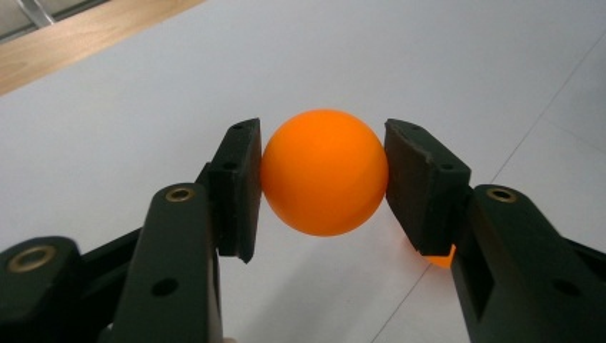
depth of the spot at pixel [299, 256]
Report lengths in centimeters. about 17.8 cm
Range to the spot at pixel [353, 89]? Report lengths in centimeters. about 24.9 cm
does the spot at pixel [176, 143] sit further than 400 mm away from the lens no
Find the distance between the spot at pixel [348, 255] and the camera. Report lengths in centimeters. about 17.9 cm
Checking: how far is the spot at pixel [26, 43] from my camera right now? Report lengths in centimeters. about 29.8 cm
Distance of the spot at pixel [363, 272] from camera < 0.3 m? yes
